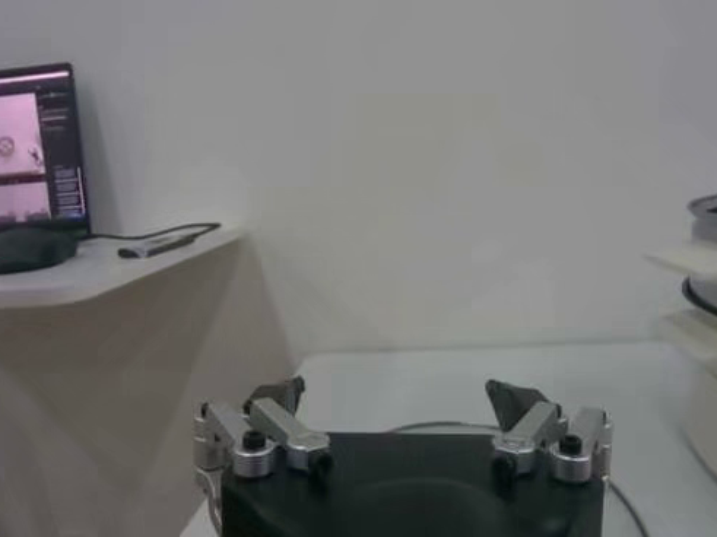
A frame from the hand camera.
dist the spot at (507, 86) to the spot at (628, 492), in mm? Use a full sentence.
The Euclidean distance from the spot at (507, 86) to the spot at (628, 492) measures 486 millimetres.
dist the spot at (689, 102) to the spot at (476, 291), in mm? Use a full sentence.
The Euclidean distance from the spot at (689, 102) to the spot at (476, 291) measures 361 millimetres.
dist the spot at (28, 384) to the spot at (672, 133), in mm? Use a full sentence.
The Euclidean distance from the spot at (28, 384) to the spot at (672, 133) measures 1089 millimetres.
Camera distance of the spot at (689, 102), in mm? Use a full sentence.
Seen from the camera, the spot at (689, 102) lies at a depth of 584 millimetres.
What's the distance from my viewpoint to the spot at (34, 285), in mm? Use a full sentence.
Looking through the camera, the spot at (34, 285) is about 446 millimetres away.
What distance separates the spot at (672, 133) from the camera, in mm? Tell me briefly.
The depth at the spot at (672, 133) is 595 millimetres.
